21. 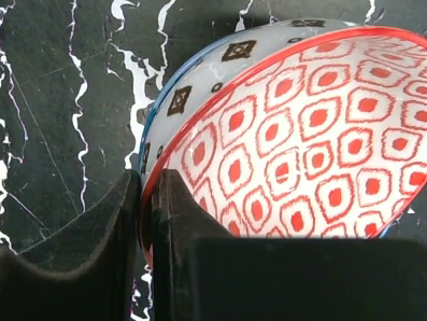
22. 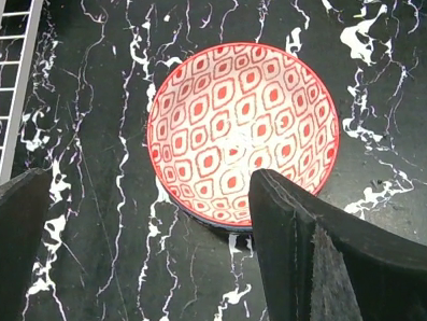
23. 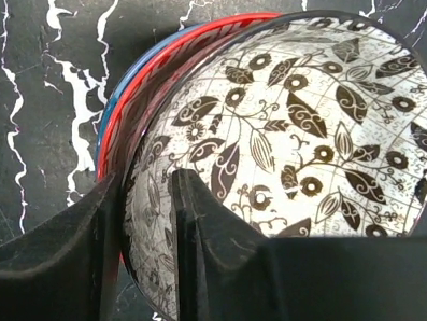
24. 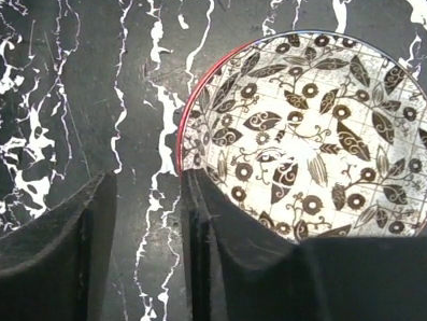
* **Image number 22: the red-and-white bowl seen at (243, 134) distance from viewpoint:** 31.4 cm.
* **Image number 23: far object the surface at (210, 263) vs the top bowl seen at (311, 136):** The top bowl seen at (311, 136).
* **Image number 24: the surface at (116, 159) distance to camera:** 30.6 cm.
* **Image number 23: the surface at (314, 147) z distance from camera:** 18.8 cm.
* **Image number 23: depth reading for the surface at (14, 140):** 22.6 cm.
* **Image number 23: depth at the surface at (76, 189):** 24.2 cm.
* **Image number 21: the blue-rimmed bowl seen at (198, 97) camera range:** 12.1 cm.
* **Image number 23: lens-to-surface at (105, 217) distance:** 10.9 cm.
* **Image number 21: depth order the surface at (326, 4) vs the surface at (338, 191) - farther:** The surface at (326, 4).
